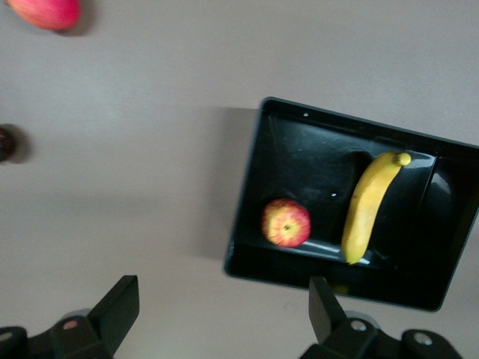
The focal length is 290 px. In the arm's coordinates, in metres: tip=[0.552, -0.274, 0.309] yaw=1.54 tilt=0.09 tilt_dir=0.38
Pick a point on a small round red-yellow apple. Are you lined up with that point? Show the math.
Small round red-yellow apple: pixel (285, 218)
Where the gripper would land: (228, 188)
Error right in the picture ≈ 0.082 m
Error up in the picture ≈ -0.033 m
Picture right, in the arm's axes = (cos(yaw), sin(yaw)) = (cos(1.54), sin(1.54)) = (0.031, 1.000)
Picture up, in the arm's axes = (-sin(yaw), cos(yaw)) = (-1.000, 0.031)
Move = error right · picture right + error up · picture up = 0.082 · (0.031, 1.000) + (-0.033) · (-1.000, 0.031) = (0.036, 0.081) m
Target = tip + move = (0.552, -0.274) + (0.036, 0.081) = (0.588, -0.193) m
Distance to move = √(0.036² + 0.081²) = 0.089 m
Lined up (within 0.02 m)? 0.089 ≥ 0.02, so no
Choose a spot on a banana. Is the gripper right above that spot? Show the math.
Banana: pixel (385, 167)
Where the gripper would land: (228, 188)
Error right in the picture ≈ 0.224 m
Error up in the picture ≈ 0.036 m
Picture right, in the arm's axes = (cos(yaw), sin(yaw)) = (cos(1.54), sin(1.54)) = (0.031, 1.000)
Picture up, in the arm's axes = (-sin(yaw), cos(yaw)) = (-1.000, 0.031)
Move = error right · picture right + error up · picture up = 0.224 · (0.031, 1.000) + 0.036 · (-1.000, 0.031) = (-0.029, 0.225) m
Target = tip + move = (0.552, -0.274) + (-0.029, 0.225) = (0.523, -0.049) m
Distance to move = √((-0.029)² + 0.225²) = 0.227 m
Lined up (within 0.02 m)? 0.227 ≥ 0.02, so no
